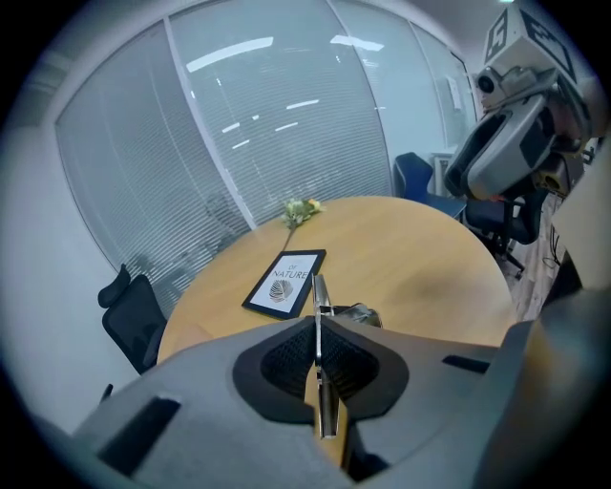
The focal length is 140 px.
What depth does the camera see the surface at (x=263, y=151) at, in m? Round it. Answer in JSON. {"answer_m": 0.67}
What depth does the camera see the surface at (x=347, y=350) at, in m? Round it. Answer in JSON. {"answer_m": 0.07}
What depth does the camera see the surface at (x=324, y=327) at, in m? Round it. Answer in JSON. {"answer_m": 0.09}
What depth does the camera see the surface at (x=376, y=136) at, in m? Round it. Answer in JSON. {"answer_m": 0.82}
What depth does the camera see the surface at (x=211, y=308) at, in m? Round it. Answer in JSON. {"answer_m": 0.35}
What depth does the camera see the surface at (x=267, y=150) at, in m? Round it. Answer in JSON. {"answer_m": 0.67}
